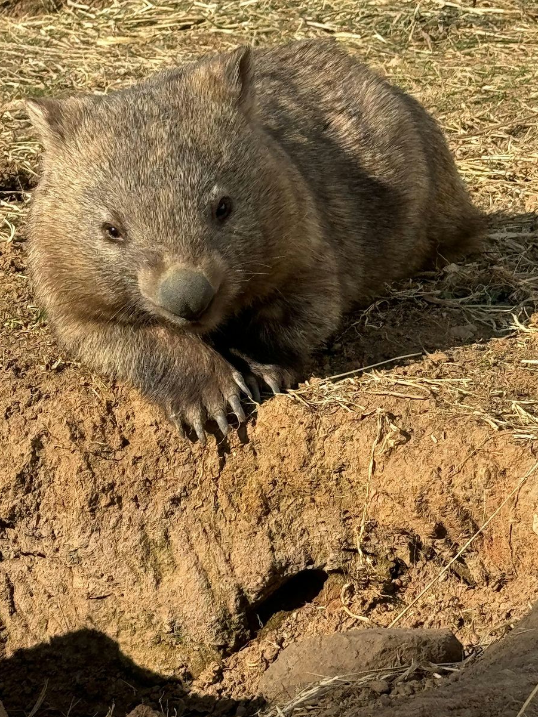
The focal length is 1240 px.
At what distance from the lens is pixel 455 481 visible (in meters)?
4.24

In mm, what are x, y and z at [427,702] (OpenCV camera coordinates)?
(365, 796, 2886)

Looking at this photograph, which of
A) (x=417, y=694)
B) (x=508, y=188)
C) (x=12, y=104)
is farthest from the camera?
(x=12, y=104)

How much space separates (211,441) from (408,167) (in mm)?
1693

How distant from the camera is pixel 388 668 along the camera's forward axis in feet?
11.7

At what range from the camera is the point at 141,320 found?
171 inches

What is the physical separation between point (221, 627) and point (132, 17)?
18.1 ft

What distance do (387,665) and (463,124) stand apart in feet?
13.5

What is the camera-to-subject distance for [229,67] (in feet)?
14.7

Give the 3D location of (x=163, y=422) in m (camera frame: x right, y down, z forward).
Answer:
(-0.39, 0.23, 4.57)

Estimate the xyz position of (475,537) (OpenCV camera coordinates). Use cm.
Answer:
(71, 62, 429)

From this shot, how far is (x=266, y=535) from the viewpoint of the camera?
460cm

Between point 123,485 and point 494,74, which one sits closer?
point 123,485

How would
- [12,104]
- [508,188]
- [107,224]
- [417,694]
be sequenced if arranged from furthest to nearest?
[12,104] → [508,188] → [107,224] → [417,694]

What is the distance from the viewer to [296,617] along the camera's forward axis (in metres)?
4.82

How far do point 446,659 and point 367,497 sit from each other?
2.77 ft

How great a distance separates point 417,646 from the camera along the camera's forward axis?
3647mm

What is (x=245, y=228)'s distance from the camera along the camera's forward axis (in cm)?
412

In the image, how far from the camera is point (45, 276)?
4476mm

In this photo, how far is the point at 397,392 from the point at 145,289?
3.42ft

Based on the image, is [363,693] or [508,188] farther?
[508,188]

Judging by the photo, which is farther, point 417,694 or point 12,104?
point 12,104

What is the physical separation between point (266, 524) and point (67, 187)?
142cm
